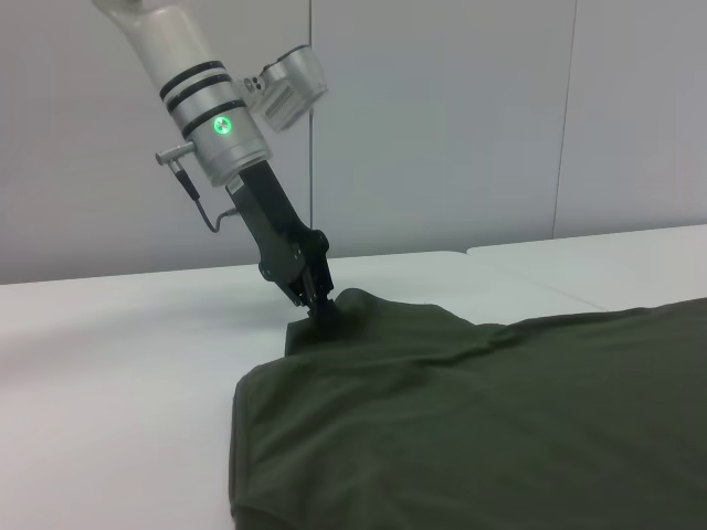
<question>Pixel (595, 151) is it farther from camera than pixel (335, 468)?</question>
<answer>Yes</answer>
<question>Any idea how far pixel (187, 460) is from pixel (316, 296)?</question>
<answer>8.9 in</answer>
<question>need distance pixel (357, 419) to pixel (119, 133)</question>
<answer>19.8 in</answer>
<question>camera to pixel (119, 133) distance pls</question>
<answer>30.2 in</answer>
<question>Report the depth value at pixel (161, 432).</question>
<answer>16.5 in</answer>
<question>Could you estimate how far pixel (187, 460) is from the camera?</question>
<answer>15.2 in</answer>
